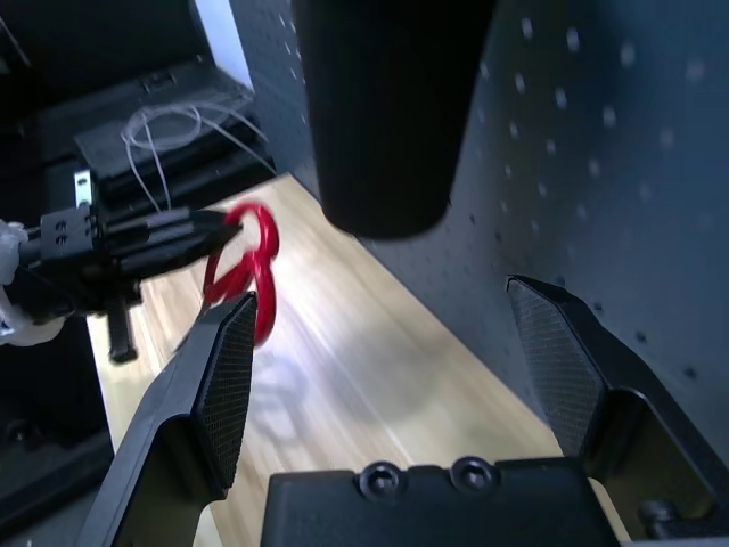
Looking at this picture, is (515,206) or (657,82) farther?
(515,206)

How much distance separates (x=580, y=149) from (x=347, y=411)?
247 mm

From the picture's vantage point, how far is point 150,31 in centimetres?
103.6

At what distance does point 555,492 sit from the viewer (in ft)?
0.197

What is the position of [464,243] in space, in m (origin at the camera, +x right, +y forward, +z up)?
(0.074, 0.313, 0.021)

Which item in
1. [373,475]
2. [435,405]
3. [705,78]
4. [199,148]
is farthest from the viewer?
[199,148]

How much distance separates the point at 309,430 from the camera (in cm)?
34.2

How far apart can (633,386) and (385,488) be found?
0.154ft

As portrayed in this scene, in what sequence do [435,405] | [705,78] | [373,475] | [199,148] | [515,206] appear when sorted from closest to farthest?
[373,475], [705,78], [515,206], [435,405], [199,148]

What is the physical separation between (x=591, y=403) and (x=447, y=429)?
0.879 ft

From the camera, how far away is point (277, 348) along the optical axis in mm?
399

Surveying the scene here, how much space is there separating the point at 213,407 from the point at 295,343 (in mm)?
318

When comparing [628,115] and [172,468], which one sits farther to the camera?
[628,115]

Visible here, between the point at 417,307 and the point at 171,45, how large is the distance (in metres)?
1.014

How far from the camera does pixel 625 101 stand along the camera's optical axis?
17.2 cm

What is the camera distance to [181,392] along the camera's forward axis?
0.081 m

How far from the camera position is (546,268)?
25.4 centimetres

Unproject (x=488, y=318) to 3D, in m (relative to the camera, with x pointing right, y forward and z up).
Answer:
(0.096, 0.330, -0.033)

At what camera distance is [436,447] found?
32.4 centimetres

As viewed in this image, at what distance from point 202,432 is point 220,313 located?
0.032m

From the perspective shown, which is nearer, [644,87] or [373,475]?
[373,475]

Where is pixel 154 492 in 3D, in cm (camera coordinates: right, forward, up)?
(-3.2, 7.0, -3.5)

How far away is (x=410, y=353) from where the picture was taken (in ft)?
1.236
